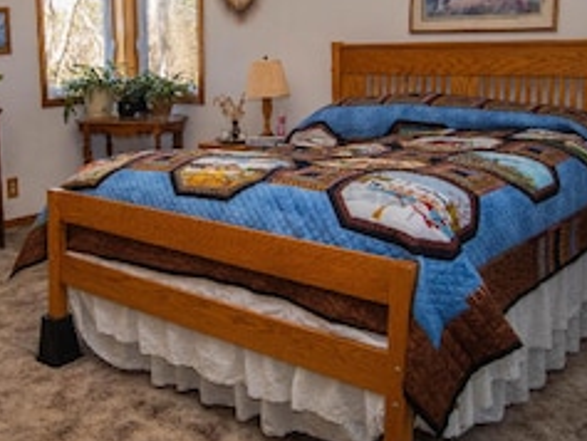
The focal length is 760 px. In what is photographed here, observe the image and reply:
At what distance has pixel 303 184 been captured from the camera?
260 cm

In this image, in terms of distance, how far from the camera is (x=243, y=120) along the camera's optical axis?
5.30 metres

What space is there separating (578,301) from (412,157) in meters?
0.91

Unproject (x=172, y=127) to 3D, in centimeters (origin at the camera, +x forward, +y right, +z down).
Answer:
(525, -87, -66)

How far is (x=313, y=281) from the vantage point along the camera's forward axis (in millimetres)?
2337

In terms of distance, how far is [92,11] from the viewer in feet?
18.1

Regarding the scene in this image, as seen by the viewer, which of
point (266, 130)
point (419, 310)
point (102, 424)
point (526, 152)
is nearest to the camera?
point (419, 310)

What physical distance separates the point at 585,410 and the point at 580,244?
70cm

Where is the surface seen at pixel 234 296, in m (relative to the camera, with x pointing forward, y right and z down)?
(2.56, -0.21, 0.25)

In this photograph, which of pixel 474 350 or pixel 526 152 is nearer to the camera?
pixel 474 350

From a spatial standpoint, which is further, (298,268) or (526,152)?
(526,152)

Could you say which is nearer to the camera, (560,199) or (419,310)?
(419,310)

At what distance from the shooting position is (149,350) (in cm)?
284

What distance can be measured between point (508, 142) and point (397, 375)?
167 cm

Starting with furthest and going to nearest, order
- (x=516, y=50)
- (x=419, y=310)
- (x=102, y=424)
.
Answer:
(x=516, y=50) → (x=102, y=424) → (x=419, y=310)

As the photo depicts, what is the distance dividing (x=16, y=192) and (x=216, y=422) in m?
3.11

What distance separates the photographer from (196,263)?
2.63 meters

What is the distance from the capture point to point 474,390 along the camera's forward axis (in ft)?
8.30

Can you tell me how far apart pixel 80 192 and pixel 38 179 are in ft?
8.39

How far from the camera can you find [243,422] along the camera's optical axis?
2.71 metres

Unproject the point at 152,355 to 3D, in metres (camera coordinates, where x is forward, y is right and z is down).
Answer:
(2.85, -0.54, 0.50)

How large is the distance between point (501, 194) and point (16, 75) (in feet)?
11.8

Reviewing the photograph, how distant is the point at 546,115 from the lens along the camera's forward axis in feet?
12.4
